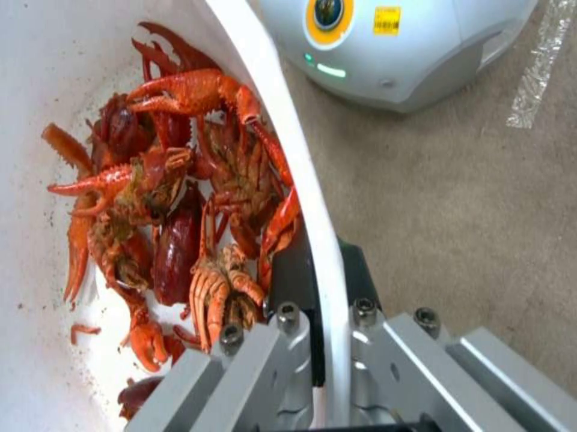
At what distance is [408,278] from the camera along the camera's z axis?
0.699 metres

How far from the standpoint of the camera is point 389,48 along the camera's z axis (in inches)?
19.30

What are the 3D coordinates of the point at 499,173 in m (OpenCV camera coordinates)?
(0.453, -0.069, 0.623)

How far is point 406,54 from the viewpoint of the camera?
49.0 centimetres

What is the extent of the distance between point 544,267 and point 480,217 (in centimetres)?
13.6

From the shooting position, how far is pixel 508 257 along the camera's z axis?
24.32 inches

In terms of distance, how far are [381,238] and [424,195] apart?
0.123m

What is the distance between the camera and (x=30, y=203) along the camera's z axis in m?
0.206

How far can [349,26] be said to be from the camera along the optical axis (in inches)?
19.30

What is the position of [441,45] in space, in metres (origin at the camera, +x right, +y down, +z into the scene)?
(0.250, -0.210, 0.476)

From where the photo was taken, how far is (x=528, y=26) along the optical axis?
0.605m

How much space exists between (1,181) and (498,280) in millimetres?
784

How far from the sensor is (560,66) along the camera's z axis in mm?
584

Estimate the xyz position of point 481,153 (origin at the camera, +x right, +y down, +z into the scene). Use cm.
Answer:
(42.1, -10.3, 63.7)

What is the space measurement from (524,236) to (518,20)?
0.326 meters

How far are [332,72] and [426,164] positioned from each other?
11.40 inches

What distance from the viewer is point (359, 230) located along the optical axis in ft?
2.436

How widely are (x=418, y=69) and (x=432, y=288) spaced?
1.233 feet
